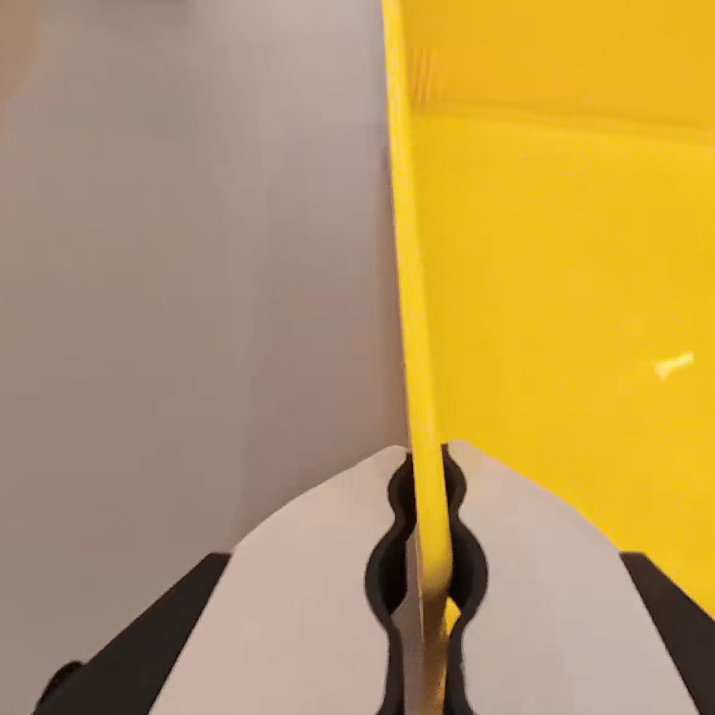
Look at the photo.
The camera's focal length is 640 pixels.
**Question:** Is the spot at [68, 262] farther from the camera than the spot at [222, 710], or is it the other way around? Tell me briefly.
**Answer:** The spot at [68, 262] is farther.

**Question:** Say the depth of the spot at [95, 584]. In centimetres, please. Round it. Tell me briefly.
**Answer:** 21cm.

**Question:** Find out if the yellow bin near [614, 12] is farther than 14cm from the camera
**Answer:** Yep

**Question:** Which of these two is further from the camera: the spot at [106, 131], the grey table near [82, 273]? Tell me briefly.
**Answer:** The spot at [106, 131].

